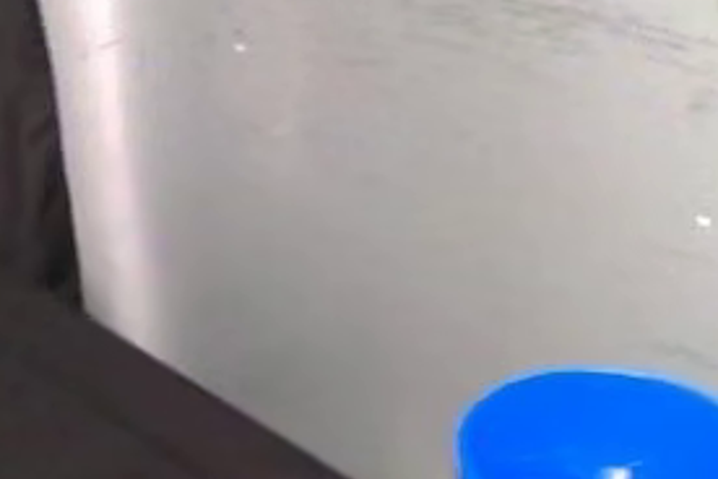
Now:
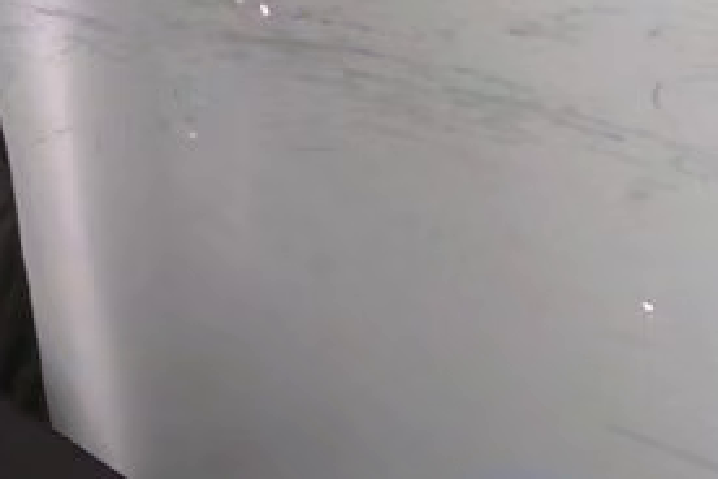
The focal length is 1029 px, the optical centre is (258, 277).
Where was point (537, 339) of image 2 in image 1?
[587, 254]
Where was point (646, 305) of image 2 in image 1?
[702, 220]
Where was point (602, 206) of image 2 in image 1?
[661, 119]
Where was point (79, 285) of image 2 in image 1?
[120, 201]
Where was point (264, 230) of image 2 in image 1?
[310, 145]
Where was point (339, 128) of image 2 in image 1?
[391, 40]
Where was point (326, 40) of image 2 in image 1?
out of view
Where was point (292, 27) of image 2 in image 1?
out of view
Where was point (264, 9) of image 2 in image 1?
out of view
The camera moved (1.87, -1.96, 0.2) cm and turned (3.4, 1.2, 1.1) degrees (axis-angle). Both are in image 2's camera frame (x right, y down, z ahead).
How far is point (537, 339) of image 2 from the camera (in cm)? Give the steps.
Same point in image 1: (587, 254)
Lens distortion: small
Without the rotation = (587, 254) rotated by (-3.4, -1.2, -1.1) degrees = (564, 309)
Parallax in y = 309 - 339 = -30 px
Pixels from centre = 309 - 277 = 32 px
Depth = (focal length * move down - pixels from centre * move ahead) / parallax = (1029 * (-1.96) - 32 * 0.2) / (-30) = (-2016.84 - 6.4) / (-30) = -2023.24 / (-30) = 67.4 cm
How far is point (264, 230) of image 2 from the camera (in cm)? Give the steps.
Same point in image 1: (310, 145)
Lens distortion: small
Without the rotation = (310, 145) rotated by (-3.4, -1.2, -1.1) degrees = (286, 206)
Parallax in y = 206 - 230 = -24 px
Pixels from centre = 206 - 277 = -71 px
Depth = (focal length * move down - pixels from centre * move ahead) / parallax = (1029 * (-1.96) - (-71) * 0.2) / (-24) = (-2016.84 - (-14.2)) / (-24) = -2002.64 / (-24) = 83.4 cm
